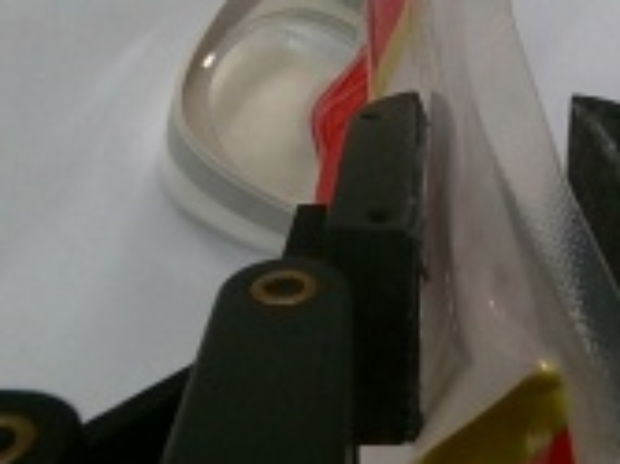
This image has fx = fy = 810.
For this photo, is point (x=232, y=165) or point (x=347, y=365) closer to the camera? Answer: Point (x=347, y=365).
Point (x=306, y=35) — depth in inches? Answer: About 10.5 in.
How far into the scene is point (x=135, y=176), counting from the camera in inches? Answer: About 12.7 in.
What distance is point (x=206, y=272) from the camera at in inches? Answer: About 12.8 in.
